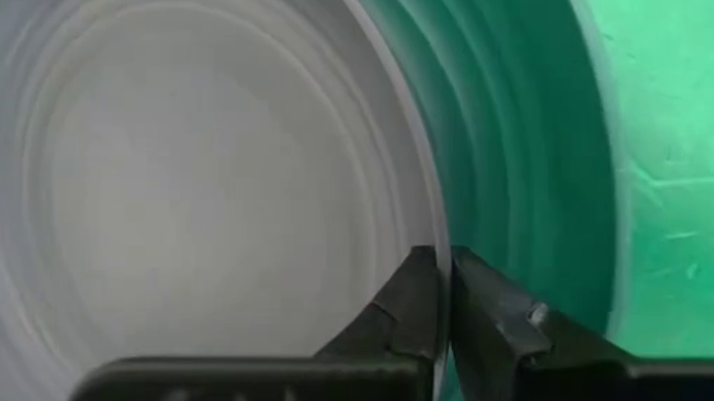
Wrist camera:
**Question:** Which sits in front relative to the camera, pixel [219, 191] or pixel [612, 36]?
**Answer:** pixel [612, 36]

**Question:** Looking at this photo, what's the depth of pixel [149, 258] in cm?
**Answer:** 14.7

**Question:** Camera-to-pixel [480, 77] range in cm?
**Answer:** 11.5

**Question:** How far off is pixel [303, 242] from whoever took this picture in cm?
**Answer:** 12.7

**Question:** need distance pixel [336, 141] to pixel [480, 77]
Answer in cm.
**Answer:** 4.1

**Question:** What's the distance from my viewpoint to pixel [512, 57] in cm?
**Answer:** 11.1

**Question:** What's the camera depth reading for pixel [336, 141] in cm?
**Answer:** 12.0

